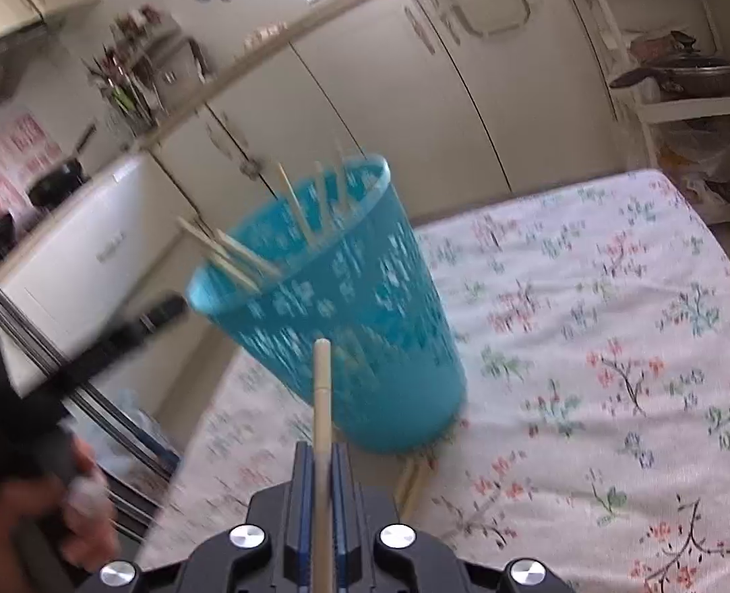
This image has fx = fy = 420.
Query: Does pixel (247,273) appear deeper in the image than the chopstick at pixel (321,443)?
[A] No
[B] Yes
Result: B
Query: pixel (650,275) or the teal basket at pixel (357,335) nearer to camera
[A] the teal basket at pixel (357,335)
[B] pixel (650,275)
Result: A
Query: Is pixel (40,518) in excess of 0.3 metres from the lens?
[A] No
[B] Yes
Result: A
